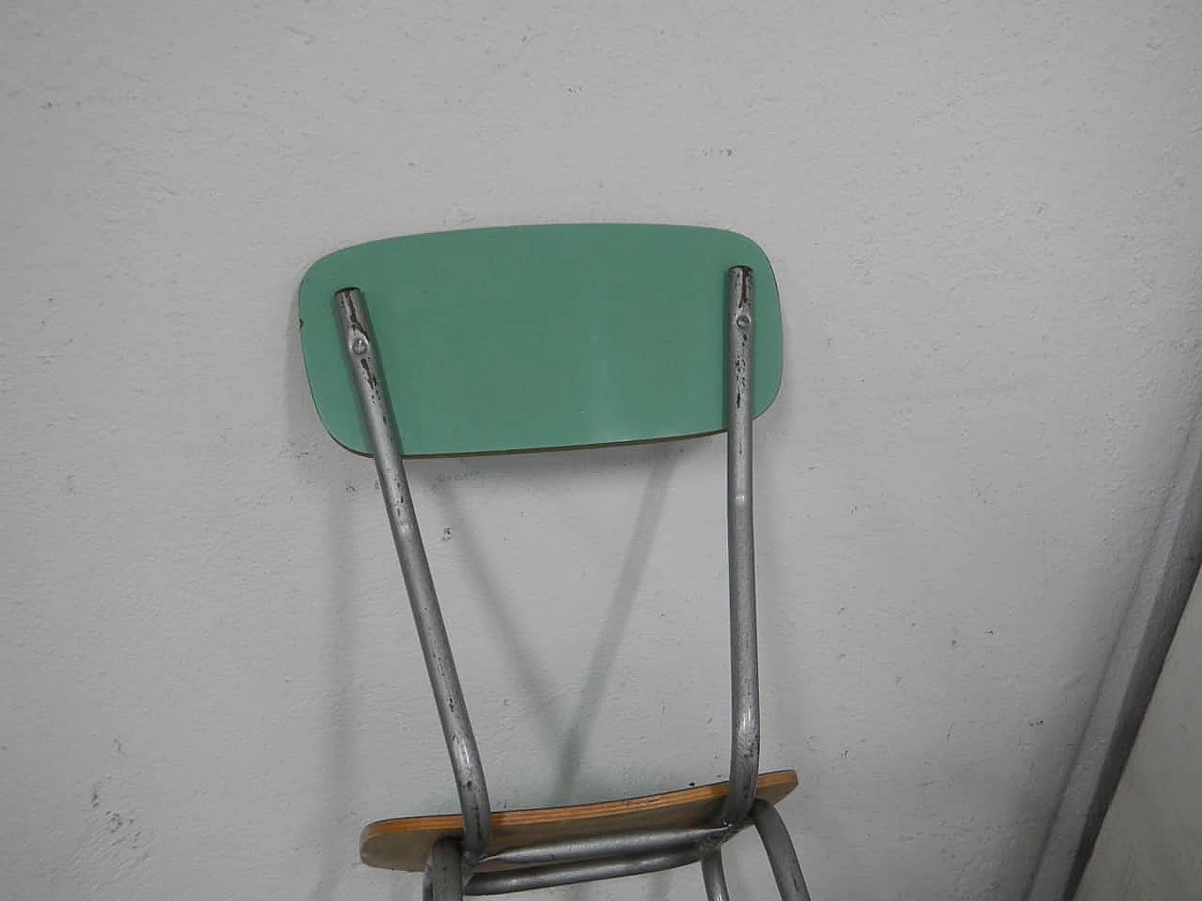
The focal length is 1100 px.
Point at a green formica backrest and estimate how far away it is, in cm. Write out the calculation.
Position in the image: (541, 337)
Opposite edges: (303, 347), (779, 322)
Size in pixels = sqrt((779 - 303)**2 + (347 - 322)**2) = 477 px
Real size ~ 37.8 cm
Depth = focal length * real size / size in pixels = 1100 * 37.8 / 477 = 87.2 cm
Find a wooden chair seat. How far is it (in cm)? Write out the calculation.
Position in the image: (558, 820)
Opposite edges: (360, 849), (796, 785)
Size in pixels = sqrt((796 - 360)**2 + (849 - 785)**2) = 441 px
Real size ~ 33.2 cm
Depth = focal length * real size / size in pixels = 1100 * 33.2 / 441 = 82.8 cm
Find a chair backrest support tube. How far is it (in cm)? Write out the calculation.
Position in the image: (416, 580)
Opposite edges: (348, 287), (484, 854)
Size in pixels = sqrt((484 - 348)**2 + (854 - 287)**2) = 583 px
Real size ~ 43.5 cm
Depth = focal length * real size / size in pixels = 1100 * 43.5 / 583 = 82.1 cm
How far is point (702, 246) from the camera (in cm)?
88.0
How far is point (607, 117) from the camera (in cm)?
87.7
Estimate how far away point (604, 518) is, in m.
1.008
